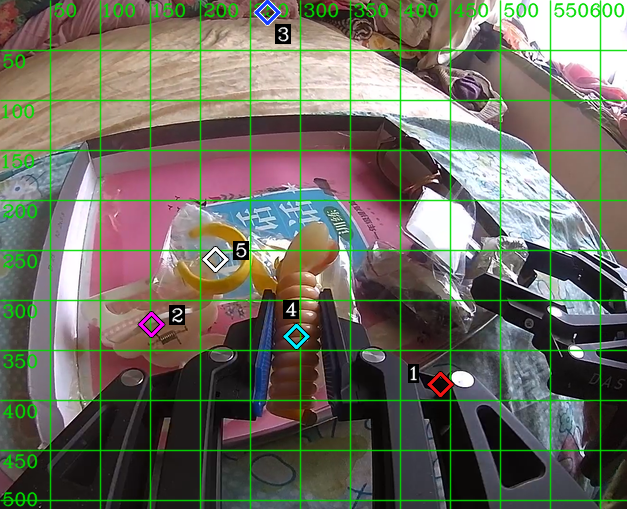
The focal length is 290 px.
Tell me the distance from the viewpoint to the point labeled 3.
93.1 centimeters
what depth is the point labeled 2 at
11.0 centimeters
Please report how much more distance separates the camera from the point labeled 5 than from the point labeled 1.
5.8 centimeters
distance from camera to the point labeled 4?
10.3 centimeters
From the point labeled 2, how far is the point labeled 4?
6.4 centimeters
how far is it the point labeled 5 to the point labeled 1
10.7 centimeters
